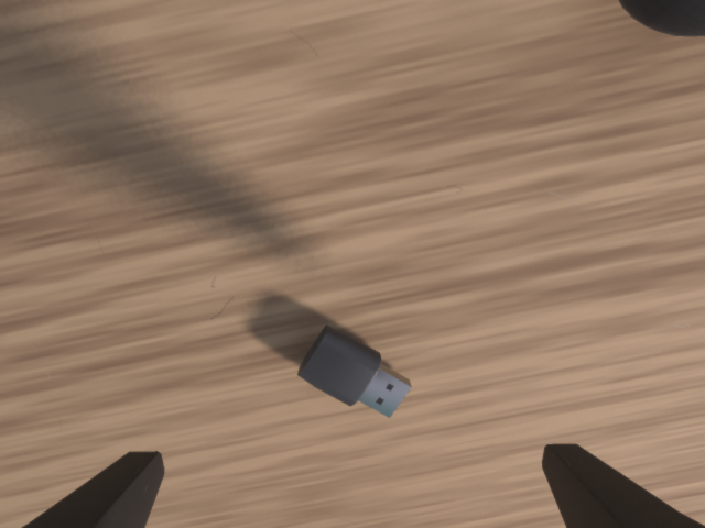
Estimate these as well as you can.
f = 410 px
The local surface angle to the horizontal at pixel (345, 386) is 0 deg.
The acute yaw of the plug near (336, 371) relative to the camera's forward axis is 54 deg.
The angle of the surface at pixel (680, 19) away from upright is 2 deg.
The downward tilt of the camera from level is 76 deg.
